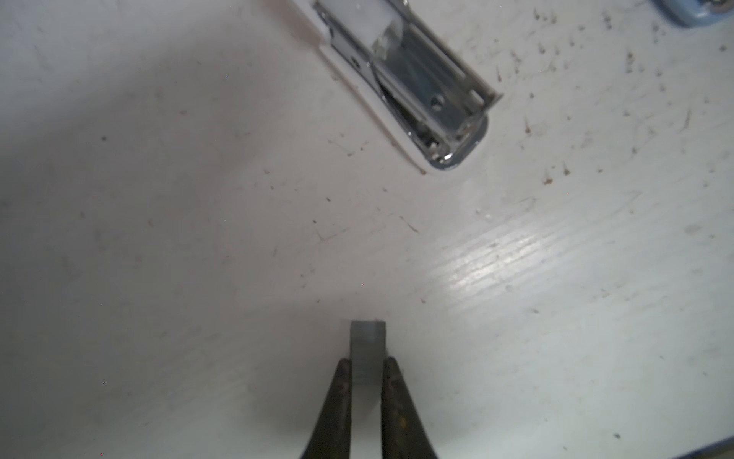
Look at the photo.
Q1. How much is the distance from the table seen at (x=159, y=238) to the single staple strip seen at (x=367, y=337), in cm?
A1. 8.3 centimetres

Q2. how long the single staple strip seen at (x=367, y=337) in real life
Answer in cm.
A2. 2.4 centimetres

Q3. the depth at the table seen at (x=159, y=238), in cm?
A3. 9.4 centimetres

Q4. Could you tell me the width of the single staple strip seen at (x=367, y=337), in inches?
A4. 0.5 inches

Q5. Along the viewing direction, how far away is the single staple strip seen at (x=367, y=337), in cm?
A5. 9.6 centimetres

